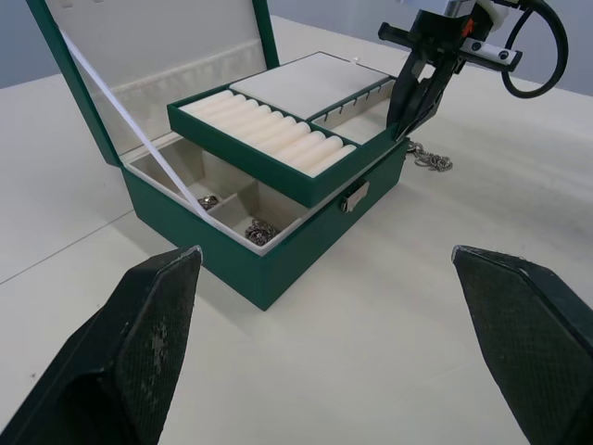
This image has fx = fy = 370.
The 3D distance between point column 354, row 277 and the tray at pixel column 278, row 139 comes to 5.2 inches.
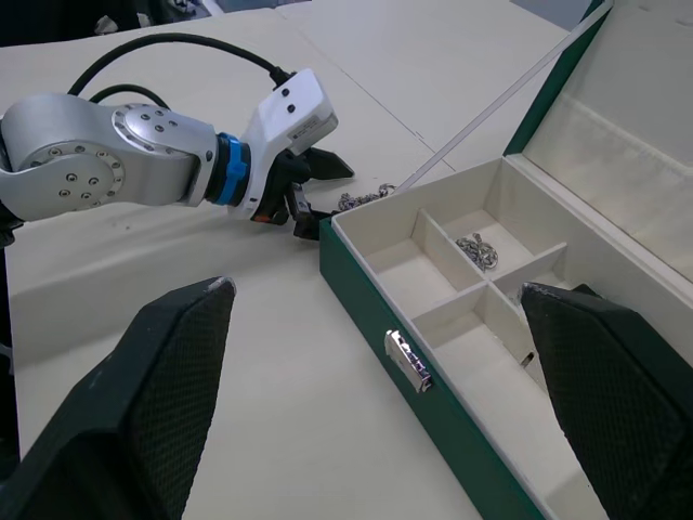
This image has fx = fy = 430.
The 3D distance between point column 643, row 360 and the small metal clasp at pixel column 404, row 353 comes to 6.6 inches.
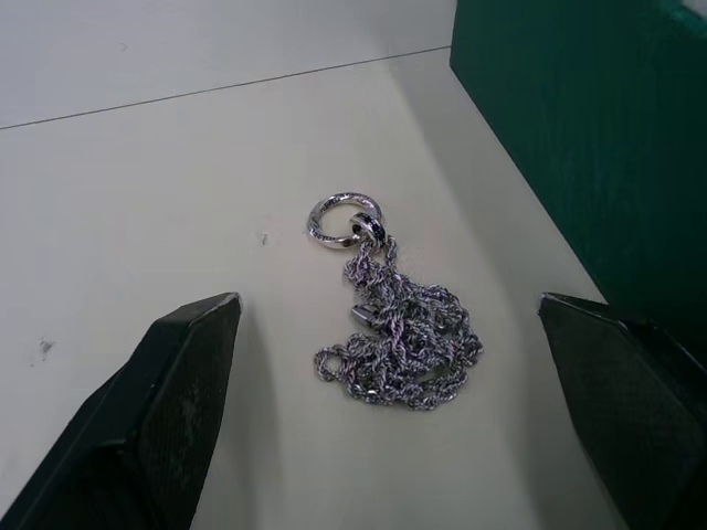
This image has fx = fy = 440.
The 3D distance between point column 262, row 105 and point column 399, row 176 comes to 2.4 inches.
